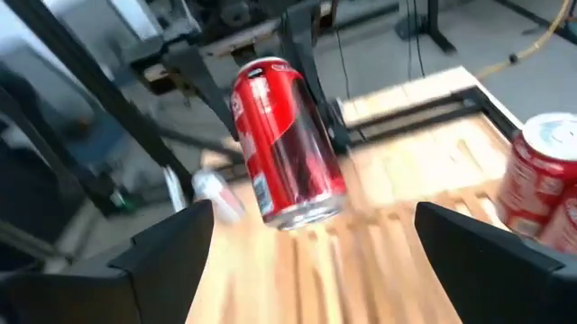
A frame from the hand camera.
Reading the image from left to right, which do you come to first, the red can at (291, 163) or the red-and-white can at (542, 167)?
Answer:
the red can
If you ran np.fliplr on the photo, which side would the red-and-white can at (542, 167) appear on, right or left?
Answer:
left
